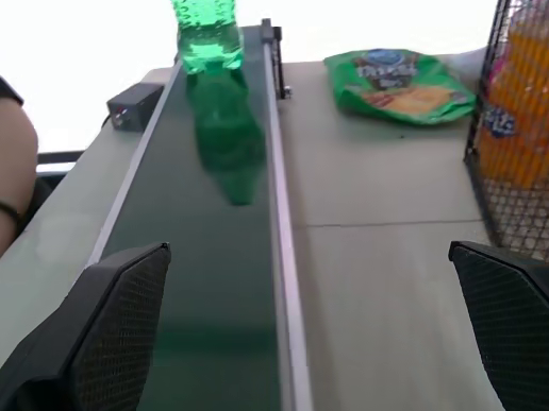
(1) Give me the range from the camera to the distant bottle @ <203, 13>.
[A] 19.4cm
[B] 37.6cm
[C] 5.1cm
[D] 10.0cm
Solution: B
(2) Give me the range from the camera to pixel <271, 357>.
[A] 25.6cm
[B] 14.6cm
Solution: B
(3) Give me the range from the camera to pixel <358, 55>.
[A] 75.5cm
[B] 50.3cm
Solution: B
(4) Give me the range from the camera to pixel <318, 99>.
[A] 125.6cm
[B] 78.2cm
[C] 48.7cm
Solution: C
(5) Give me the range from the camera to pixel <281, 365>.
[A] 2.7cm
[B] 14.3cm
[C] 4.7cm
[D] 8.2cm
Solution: B
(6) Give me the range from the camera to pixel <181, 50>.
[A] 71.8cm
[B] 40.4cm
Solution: B
